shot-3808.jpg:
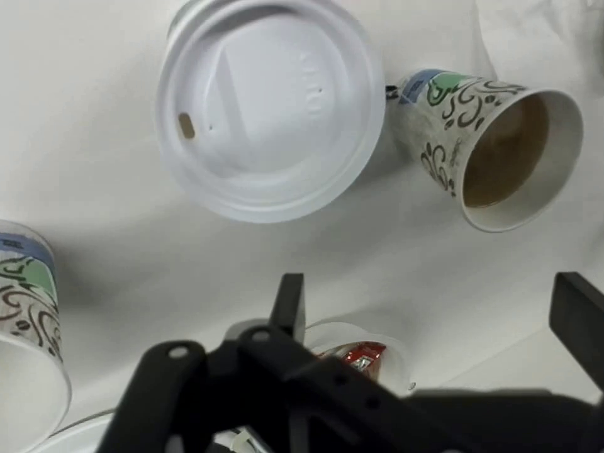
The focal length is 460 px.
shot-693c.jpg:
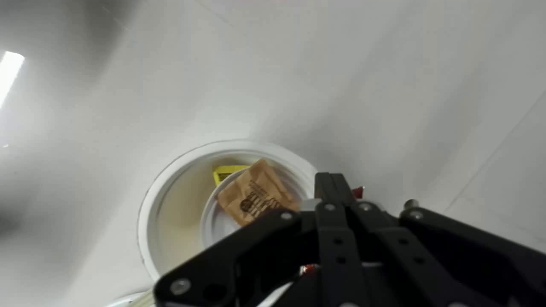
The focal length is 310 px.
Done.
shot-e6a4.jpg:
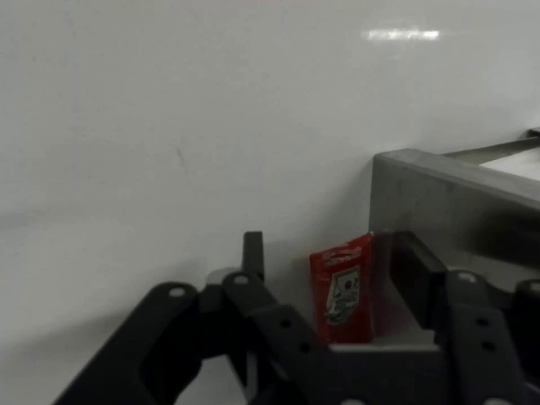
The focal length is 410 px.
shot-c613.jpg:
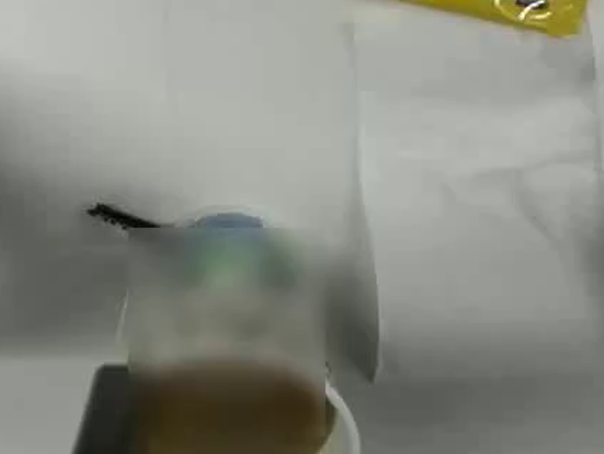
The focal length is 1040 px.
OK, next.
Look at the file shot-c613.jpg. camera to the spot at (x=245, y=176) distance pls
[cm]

41.2 cm

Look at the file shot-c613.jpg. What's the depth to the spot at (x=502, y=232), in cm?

43.0 cm

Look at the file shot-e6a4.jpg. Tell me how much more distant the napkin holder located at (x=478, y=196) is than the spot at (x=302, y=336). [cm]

6.4 cm

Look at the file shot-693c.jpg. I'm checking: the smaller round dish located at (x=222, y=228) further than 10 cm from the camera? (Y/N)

Y

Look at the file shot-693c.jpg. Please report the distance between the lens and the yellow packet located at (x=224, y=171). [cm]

25.0 cm

